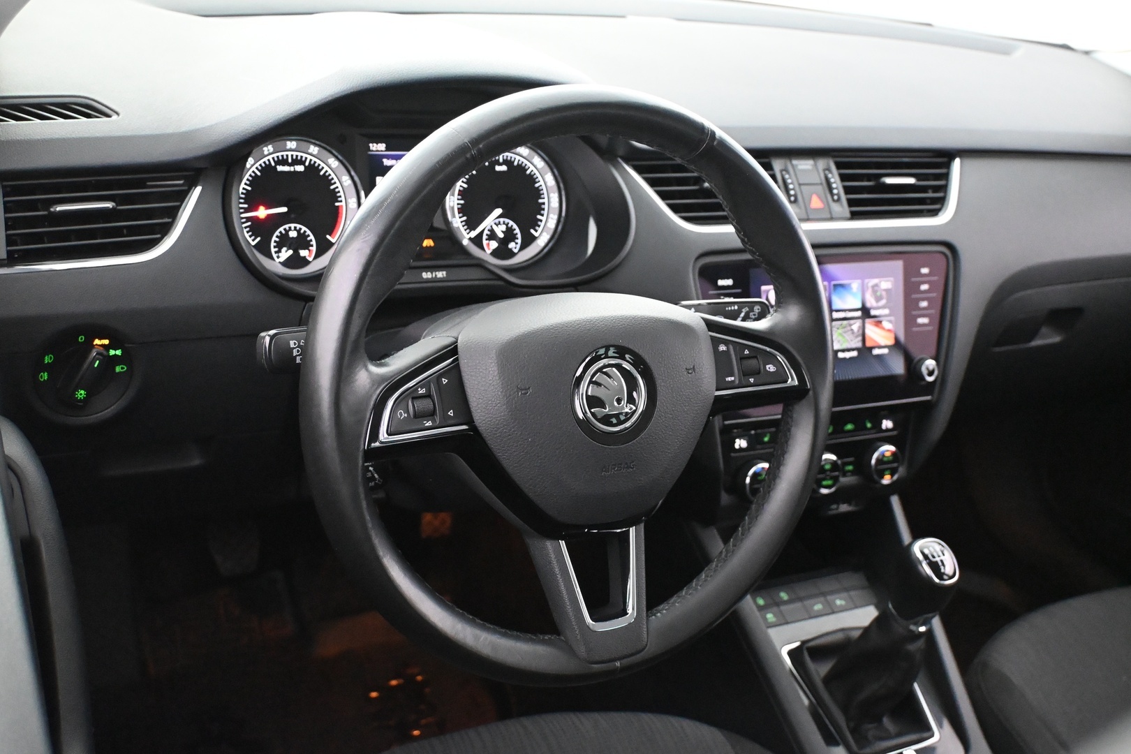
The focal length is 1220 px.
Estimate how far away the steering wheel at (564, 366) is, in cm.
76.4
